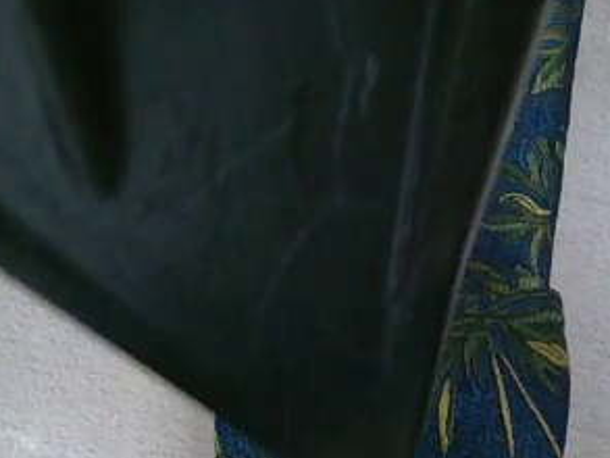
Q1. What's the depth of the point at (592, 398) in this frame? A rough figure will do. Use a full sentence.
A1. The camera depth at the point at (592, 398) is 6 inches.

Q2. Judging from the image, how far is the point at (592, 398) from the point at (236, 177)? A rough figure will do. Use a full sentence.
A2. Measured in 3D, the distance from the point at (592, 398) to the point at (236, 177) is 4 inches.

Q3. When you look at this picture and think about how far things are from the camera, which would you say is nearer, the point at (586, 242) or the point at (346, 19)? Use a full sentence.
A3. Of the point at (586, 242) and the point at (346, 19), the lower depth value goes to the point at (346, 19).

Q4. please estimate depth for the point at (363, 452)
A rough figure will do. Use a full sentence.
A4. In camera coordinates, the point at (363, 452) has a depth of 3 inches.

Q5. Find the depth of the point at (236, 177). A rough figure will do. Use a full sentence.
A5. From the look of it, the point at (236, 177) is 2 inches from the camera.

